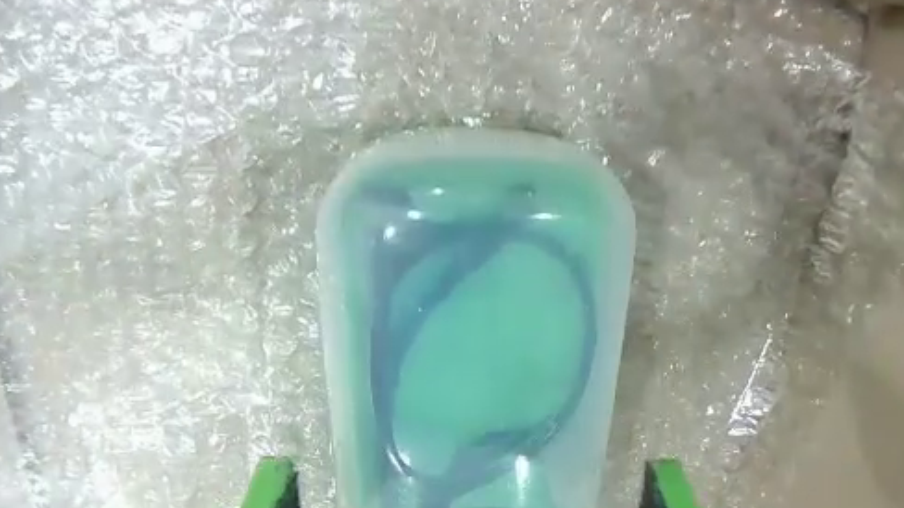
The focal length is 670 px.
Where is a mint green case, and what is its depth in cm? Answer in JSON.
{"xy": [477, 412], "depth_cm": 13.8}
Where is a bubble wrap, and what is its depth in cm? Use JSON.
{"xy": [117, 188], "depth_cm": 13.5}
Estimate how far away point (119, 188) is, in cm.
13.5
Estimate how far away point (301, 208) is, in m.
0.14
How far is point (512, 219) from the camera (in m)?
0.13
